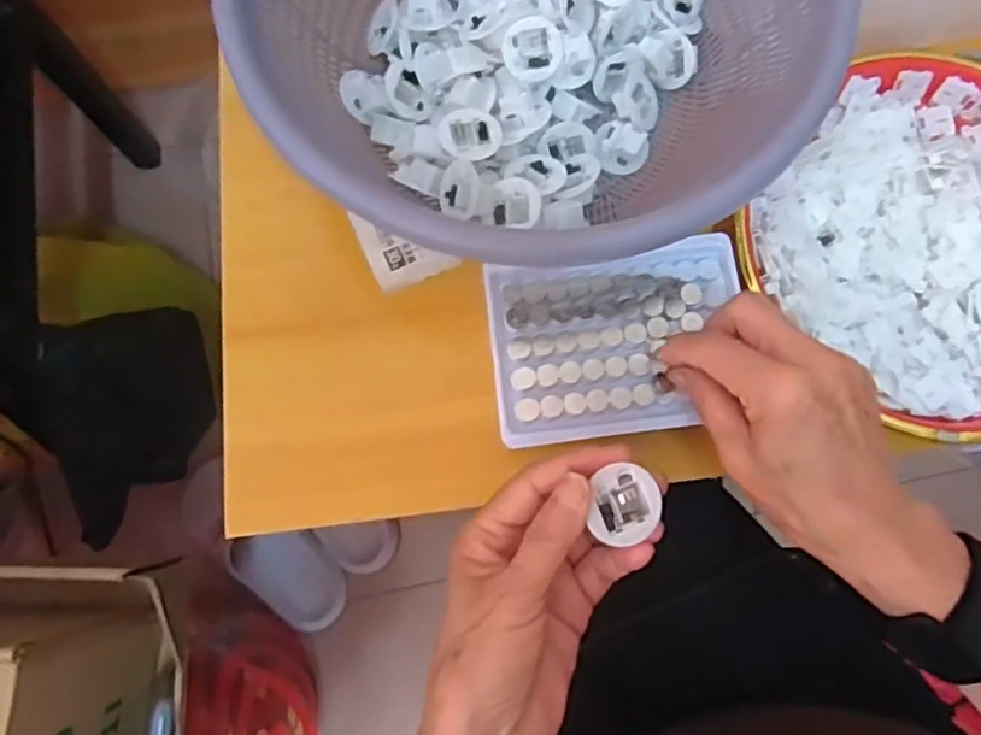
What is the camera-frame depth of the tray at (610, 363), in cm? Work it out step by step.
Opposite edges: (487, 321), (740, 288)
Actual size parallel to the image plane ~ 12.9 cm
Size in the image = sqrt((740 - 487)**2 + (321 - 288)**2) = 255 px
Focal length ~ 740 px
Depth = focal length * actual size / size in the image = 740 * 12.9 / 255 = 37.4 cm
